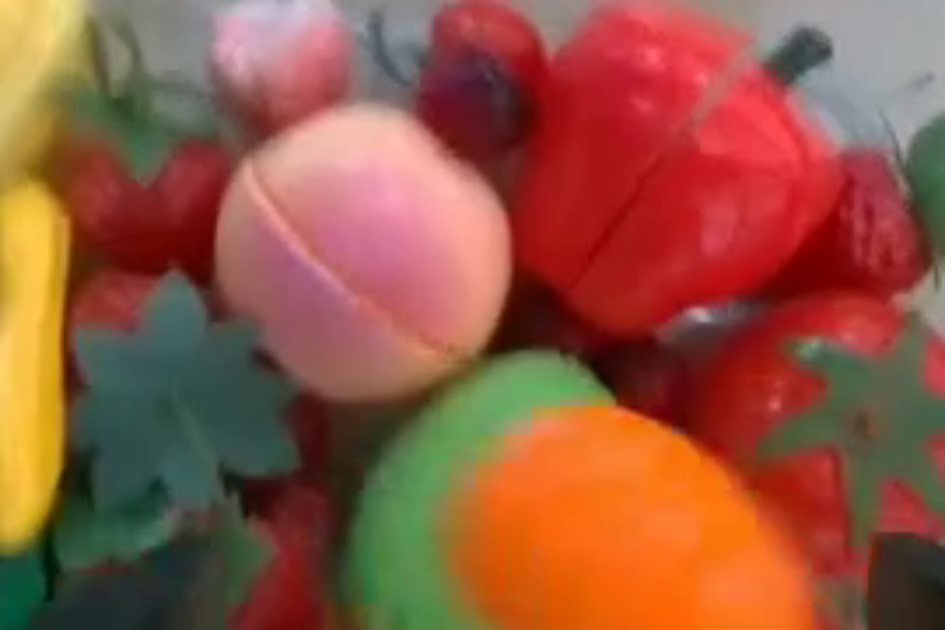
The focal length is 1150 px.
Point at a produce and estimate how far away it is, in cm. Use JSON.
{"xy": [365, 253], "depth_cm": 19.8}
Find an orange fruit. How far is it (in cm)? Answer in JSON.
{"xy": [631, 575], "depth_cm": 17.5}
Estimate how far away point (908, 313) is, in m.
0.207
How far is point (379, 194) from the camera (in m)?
0.199
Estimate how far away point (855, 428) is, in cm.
20.1
